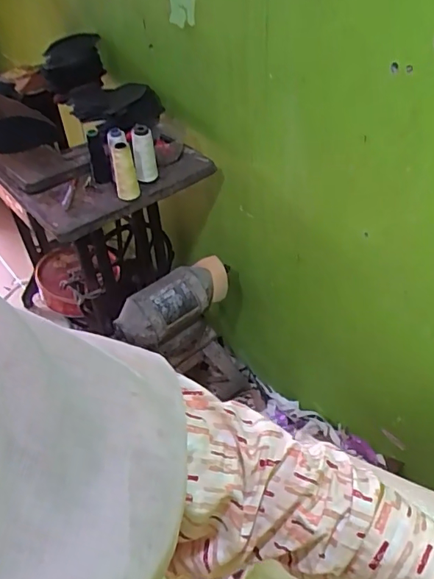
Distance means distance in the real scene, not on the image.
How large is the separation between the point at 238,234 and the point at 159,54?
46.7cm

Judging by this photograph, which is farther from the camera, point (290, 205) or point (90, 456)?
point (290, 205)

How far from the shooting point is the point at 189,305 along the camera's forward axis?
115.8 cm

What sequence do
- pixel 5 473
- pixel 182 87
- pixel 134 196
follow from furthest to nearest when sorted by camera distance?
pixel 182 87, pixel 134 196, pixel 5 473

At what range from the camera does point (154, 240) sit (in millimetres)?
1454

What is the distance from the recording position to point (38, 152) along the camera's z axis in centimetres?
114.3

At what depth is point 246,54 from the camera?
963mm

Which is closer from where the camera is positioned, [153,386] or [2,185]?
[153,386]

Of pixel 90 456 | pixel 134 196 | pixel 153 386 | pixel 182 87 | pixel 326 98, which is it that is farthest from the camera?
pixel 182 87

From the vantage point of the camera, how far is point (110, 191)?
42.27 inches

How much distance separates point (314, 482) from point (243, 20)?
853 mm

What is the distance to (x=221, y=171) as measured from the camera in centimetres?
120.1

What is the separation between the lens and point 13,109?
1.231m

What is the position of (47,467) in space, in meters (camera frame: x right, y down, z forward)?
(-0.077, 0.081, 0.227)

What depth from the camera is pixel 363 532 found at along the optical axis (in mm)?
310

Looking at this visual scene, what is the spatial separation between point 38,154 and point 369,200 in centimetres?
73.7

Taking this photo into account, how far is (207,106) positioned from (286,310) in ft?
1.782

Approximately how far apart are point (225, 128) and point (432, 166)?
1.630 ft

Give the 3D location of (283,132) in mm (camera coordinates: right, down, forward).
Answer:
(139, -328, 1045)

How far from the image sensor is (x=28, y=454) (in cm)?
22.2

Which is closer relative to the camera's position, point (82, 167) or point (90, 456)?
point (90, 456)

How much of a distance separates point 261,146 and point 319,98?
0.630ft

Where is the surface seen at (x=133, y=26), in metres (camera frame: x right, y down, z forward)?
(-0.207, -0.650, 1.244)
